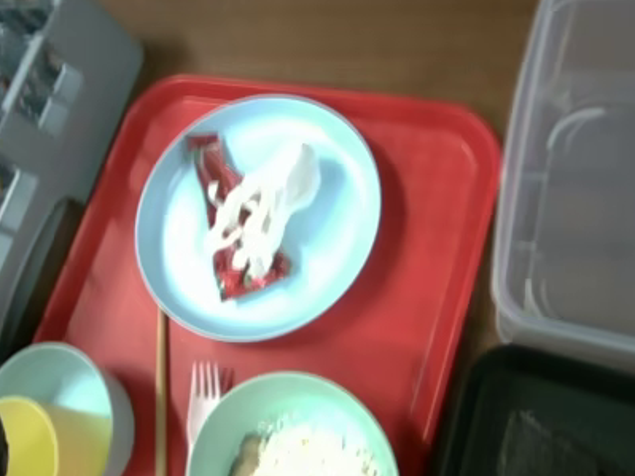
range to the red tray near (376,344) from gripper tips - 0.25 meters.
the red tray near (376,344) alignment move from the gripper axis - Right: 0.08 meters and down: 0.12 meters.
